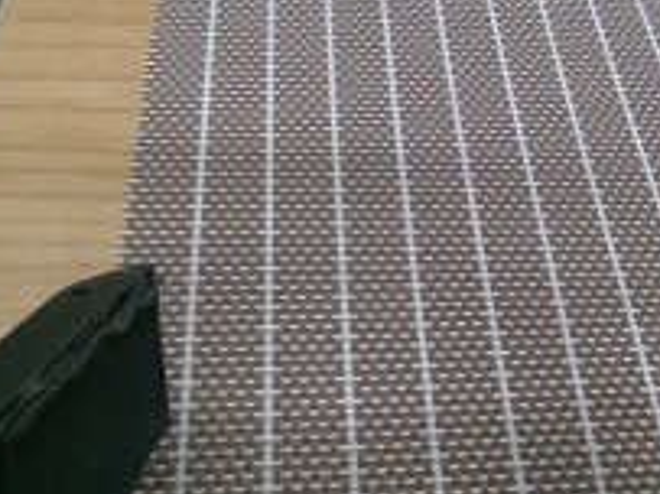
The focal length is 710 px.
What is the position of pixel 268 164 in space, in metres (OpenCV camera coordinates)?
(-0.012, -0.016, 0.140)

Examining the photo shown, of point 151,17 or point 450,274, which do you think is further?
point 151,17

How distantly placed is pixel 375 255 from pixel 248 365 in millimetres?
31

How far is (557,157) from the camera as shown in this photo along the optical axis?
14.3 cm

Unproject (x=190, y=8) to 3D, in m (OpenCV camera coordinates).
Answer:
(-0.031, -0.054, 0.163)

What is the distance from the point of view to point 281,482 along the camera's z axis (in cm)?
10.8

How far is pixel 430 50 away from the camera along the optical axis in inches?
6.23

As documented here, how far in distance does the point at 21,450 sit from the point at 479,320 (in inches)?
3.15

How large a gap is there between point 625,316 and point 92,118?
0.110 meters

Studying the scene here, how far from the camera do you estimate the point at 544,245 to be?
5.18 inches

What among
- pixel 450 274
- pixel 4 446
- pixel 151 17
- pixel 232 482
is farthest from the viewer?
pixel 151 17

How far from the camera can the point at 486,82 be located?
0.154 metres

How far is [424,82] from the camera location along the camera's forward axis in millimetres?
153

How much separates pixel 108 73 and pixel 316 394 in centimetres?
8.3

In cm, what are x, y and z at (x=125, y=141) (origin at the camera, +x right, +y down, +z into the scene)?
(-4.0, -2.1, 14.2)

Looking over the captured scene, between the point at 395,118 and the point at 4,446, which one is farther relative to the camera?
the point at 395,118

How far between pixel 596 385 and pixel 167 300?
75mm

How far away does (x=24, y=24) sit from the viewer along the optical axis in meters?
0.159

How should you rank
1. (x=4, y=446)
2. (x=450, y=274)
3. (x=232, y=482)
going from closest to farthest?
(x=4, y=446)
(x=232, y=482)
(x=450, y=274)

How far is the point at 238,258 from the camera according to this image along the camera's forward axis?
12.9 cm

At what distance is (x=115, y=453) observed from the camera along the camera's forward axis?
8.0 centimetres

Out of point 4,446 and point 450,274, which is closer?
point 4,446

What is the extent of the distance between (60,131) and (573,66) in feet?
0.364
